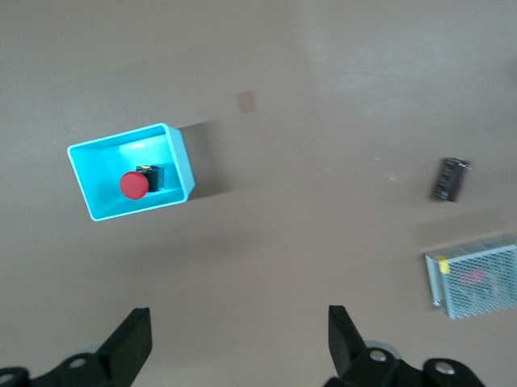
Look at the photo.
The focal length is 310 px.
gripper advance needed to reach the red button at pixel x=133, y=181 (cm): 25
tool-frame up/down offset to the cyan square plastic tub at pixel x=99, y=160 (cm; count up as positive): 9
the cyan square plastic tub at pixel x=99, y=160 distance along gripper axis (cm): 32
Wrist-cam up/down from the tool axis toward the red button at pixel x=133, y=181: up
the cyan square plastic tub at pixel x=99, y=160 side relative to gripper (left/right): left
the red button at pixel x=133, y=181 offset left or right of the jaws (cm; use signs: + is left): 16
